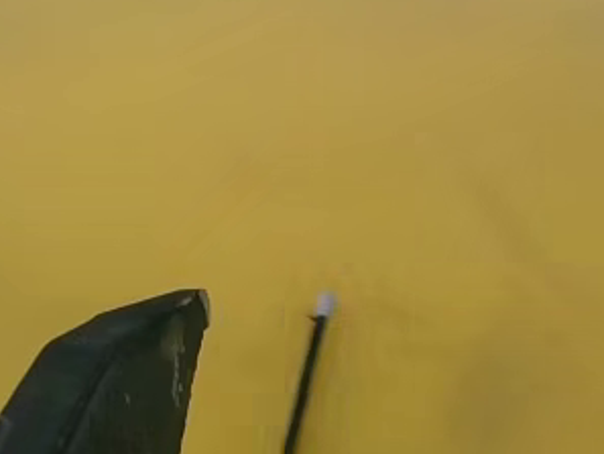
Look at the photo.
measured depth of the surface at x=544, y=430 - 145 millimeters
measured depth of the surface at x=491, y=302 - 171 millimeters
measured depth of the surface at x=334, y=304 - 175 millimeters
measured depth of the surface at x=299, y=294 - 178 millimeters
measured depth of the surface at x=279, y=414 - 157 millimeters
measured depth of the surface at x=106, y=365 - 77 millimeters
